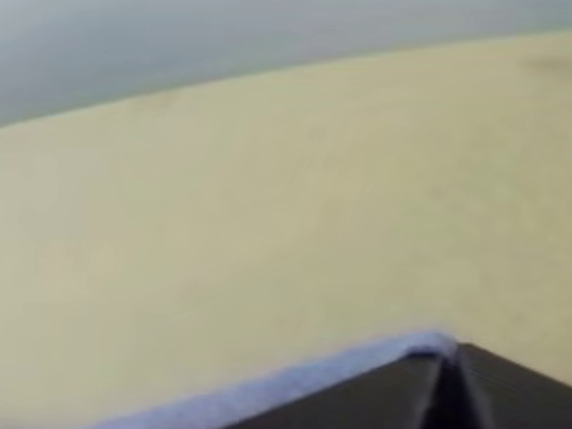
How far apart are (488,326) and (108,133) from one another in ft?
1.15

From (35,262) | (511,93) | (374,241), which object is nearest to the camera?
(374,241)

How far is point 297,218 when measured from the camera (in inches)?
14.85

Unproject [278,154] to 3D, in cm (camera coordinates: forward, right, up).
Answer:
(42.4, -0.5, 3.8)

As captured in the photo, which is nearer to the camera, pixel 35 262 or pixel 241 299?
pixel 241 299

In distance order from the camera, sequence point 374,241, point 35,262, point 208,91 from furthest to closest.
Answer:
1. point 208,91
2. point 35,262
3. point 374,241

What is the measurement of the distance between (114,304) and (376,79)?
22.8 centimetres

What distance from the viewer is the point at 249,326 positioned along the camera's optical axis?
13.17 inches

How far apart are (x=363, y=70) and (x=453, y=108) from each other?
0.09 metres

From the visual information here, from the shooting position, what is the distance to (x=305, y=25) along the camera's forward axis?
59.9cm

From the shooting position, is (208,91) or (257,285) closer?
(257,285)

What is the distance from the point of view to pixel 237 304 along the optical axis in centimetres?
34.8

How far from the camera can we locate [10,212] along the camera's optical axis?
0.50m

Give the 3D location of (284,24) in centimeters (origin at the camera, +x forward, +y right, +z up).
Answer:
(60.3, -0.6, 17.6)

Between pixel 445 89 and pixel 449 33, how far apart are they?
18.2 centimetres

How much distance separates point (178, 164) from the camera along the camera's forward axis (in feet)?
1.50

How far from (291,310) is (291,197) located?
0.273 ft

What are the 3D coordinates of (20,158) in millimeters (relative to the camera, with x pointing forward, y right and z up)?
(550, -237, 46)

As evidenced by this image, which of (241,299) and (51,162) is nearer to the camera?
(241,299)

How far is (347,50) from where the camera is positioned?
608mm

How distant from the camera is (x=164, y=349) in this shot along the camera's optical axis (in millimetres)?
345

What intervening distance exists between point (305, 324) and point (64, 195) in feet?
0.81

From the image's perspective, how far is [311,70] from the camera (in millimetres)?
482
